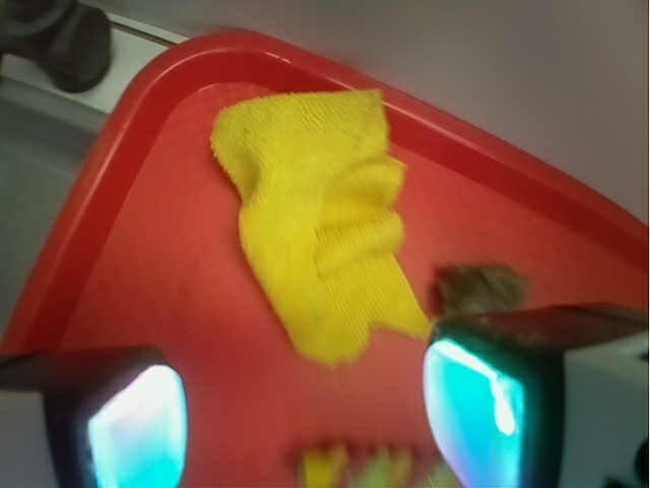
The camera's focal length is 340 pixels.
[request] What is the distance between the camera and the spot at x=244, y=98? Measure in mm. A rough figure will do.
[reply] The spot at x=244, y=98 sits about 160 mm away.
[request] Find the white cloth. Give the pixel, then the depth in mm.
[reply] I can't see the white cloth here.
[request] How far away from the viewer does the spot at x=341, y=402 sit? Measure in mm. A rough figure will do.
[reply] Roughly 149 mm.
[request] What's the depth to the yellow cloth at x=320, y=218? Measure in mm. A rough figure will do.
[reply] The depth is 138 mm.
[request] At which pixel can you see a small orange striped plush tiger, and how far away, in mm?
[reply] I can't tell, because I don't see any small orange striped plush tiger.
